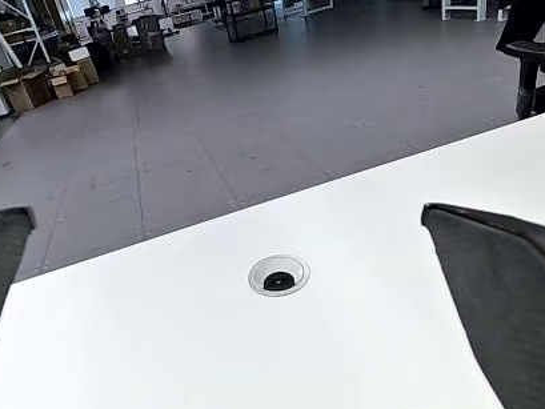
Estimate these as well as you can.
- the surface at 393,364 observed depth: 309 mm
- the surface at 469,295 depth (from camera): 83 mm
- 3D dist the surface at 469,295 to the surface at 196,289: 377 mm
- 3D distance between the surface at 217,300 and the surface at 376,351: 166 mm
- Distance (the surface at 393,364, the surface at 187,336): 185 mm
